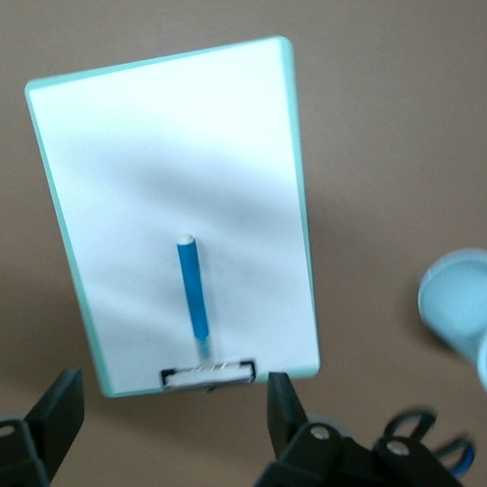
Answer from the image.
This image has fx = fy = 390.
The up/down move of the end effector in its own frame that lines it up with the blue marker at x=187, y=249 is 3 cm up.
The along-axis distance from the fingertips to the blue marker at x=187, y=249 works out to 19 cm.
